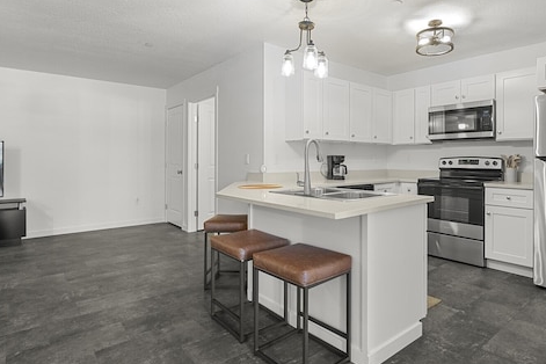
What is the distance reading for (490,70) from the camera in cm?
391

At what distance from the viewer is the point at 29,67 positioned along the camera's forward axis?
5.06 meters

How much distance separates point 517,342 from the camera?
2130 mm

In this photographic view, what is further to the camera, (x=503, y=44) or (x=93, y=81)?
(x=93, y=81)

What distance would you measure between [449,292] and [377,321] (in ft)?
4.54

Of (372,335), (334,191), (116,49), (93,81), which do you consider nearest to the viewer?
(372,335)

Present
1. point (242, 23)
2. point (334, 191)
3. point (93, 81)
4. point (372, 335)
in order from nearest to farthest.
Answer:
point (372, 335) < point (334, 191) < point (242, 23) < point (93, 81)

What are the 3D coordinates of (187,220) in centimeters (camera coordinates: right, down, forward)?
(-133, 60, 563)

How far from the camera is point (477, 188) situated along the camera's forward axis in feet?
11.5

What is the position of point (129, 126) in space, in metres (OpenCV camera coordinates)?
(-2.45, -0.97, 6.10)

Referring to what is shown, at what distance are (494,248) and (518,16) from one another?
2281 mm

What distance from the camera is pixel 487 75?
146 inches

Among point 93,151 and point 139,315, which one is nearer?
point 139,315

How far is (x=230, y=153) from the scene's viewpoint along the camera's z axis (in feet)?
14.5

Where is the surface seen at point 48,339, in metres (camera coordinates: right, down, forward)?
(-1.44, 1.01, 2.44)

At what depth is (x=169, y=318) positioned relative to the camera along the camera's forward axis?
266 cm

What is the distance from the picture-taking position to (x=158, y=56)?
4.34 meters

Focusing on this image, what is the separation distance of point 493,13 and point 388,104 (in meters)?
2.01

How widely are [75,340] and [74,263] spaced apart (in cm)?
192

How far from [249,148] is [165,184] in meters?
3.04

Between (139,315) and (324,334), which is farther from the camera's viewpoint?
(139,315)

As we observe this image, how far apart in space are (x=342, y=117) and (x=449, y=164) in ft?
4.68

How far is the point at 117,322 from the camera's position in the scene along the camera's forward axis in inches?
104
